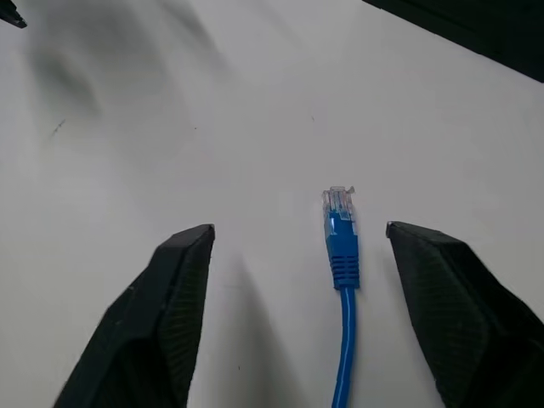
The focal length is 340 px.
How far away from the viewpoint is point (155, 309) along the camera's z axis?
0.06m

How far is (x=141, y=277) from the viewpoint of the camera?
0.226 feet

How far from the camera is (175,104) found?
0.18 metres

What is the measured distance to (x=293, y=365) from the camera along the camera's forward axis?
11.4 cm

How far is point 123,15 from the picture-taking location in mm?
217

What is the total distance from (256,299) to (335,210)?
4.9 cm

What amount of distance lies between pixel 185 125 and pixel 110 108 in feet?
0.14

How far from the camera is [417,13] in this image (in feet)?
0.63

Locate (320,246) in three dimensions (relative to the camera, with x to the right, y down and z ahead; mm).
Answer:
(22, 17, 138)

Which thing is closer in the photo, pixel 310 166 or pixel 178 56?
pixel 310 166

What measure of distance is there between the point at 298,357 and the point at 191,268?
0.06 m

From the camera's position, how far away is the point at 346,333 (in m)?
0.12

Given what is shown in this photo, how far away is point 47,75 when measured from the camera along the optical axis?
0.632 feet

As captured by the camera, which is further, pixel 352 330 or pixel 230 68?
pixel 230 68

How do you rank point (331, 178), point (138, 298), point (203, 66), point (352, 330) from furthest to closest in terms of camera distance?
point (203, 66) → point (331, 178) → point (352, 330) → point (138, 298)

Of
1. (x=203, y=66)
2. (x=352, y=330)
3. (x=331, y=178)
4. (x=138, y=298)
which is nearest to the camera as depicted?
(x=138, y=298)

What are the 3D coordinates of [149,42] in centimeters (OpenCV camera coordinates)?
(-7.2, -9.9, 20.4)

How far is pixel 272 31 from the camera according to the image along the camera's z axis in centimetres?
20.5

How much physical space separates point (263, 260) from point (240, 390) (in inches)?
1.84

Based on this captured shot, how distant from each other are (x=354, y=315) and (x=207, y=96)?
0.435 ft

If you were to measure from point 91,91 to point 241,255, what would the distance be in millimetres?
132

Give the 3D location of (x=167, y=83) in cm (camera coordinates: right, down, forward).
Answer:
(-5.6, -6.8, 18.8)

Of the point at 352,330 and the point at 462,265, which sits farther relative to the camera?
the point at 352,330
